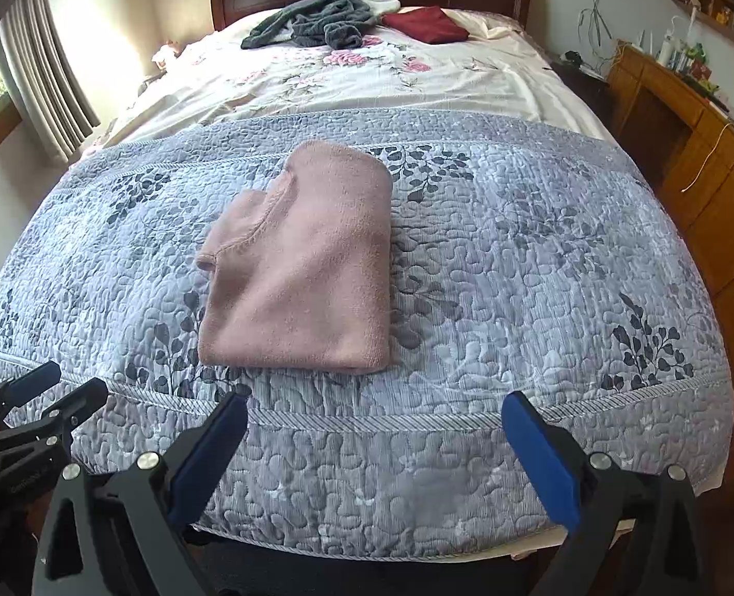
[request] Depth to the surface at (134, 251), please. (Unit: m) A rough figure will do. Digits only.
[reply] 0.44
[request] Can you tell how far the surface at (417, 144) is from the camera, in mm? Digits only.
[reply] 552
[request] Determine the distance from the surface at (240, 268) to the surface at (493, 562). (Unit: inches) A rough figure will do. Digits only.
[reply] 18
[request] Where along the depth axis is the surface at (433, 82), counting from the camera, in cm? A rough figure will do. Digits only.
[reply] 73
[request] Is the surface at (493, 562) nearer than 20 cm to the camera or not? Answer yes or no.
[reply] no
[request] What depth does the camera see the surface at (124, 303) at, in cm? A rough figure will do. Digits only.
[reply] 38
